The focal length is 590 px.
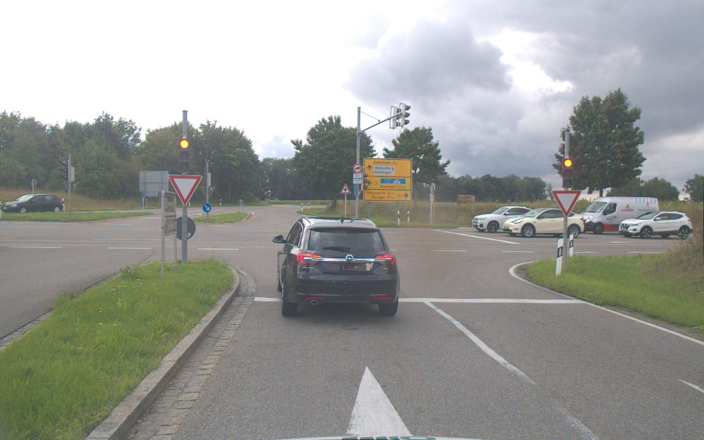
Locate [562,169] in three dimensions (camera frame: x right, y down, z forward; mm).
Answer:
(18285, -4032, 52831)

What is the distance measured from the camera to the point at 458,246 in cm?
2535

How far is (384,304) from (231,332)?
2.68m

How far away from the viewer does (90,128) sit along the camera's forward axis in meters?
78.8

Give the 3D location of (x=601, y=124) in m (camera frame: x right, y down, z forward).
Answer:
(20.67, -7.43, 50.20)

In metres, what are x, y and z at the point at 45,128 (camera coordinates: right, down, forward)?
(-40.79, -11.02, 77.36)

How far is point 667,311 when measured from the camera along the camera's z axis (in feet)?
31.2

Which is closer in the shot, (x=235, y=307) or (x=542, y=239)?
(x=235, y=307)

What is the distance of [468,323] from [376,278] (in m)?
1.54

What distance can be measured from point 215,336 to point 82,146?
2615 inches

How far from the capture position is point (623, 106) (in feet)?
165

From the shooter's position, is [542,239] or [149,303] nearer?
[149,303]

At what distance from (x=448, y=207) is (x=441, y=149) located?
216 inches

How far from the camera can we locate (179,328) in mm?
6977

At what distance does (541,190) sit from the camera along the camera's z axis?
1702 cm

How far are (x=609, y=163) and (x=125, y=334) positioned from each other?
2000 inches

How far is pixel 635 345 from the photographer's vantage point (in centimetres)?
735

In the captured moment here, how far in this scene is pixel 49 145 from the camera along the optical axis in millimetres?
74203

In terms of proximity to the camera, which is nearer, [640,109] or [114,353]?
[114,353]

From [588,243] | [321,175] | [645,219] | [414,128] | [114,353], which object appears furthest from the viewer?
[321,175]

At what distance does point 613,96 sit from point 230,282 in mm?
48030

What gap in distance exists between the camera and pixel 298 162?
70808 mm

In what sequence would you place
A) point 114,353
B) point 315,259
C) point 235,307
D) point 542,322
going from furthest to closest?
point 235,307
point 542,322
point 315,259
point 114,353
